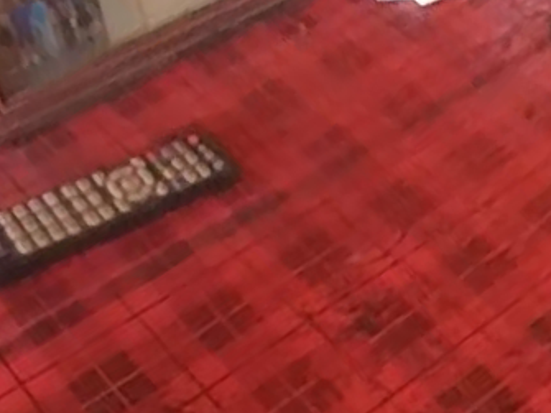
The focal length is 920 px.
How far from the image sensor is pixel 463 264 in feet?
1.96

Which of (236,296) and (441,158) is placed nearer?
(236,296)

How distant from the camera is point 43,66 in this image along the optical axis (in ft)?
2.19

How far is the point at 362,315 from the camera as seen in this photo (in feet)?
1.84

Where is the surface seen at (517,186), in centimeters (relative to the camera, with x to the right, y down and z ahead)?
(17.1, -1.4, 65.3)

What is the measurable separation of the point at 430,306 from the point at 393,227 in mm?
72

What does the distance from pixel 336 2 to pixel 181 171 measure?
25.9 centimetres

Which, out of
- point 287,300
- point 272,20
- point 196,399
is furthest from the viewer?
point 272,20

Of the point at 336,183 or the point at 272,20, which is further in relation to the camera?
the point at 272,20

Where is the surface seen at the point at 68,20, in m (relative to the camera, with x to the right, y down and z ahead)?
(-0.151, -0.135, 0.674)

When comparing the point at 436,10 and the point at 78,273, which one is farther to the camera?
the point at 436,10

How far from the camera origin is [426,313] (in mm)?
565

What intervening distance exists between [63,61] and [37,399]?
0.882ft

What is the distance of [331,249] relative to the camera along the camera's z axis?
60.5 centimetres

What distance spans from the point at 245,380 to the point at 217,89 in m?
0.28

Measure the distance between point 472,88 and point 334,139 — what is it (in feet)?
0.42

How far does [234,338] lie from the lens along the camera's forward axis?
0.55m

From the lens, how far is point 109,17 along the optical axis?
689mm

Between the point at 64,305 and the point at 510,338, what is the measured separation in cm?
27.0

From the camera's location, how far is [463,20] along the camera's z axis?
0.78m

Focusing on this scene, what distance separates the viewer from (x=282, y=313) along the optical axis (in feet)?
1.85

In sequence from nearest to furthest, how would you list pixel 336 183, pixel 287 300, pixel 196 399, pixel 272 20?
pixel 196 399, pixel 287 300, pixel 336 183, pixel 272 20

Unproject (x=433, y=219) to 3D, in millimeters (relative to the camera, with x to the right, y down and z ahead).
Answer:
(107, 9, 627)
